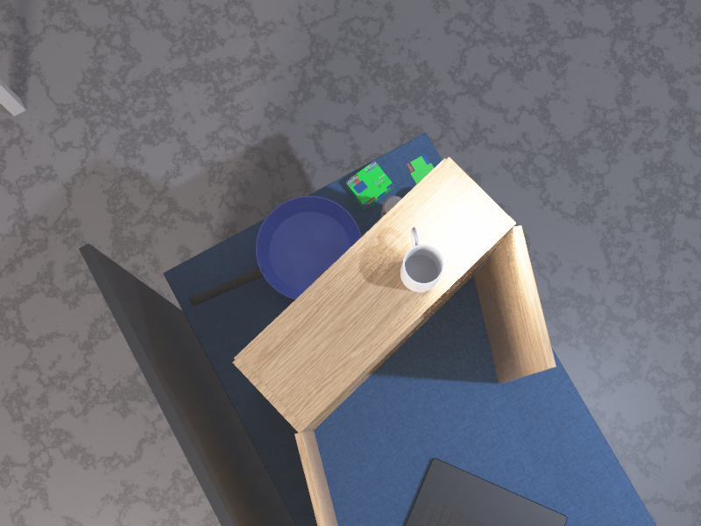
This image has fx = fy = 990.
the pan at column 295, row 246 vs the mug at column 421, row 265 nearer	the mug
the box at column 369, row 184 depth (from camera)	2.24 meters
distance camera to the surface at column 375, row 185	2.24 meters
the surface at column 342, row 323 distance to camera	1.66 meters
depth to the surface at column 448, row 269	1.68 meters
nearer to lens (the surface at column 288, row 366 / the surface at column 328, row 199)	the surface at column 288, row 366
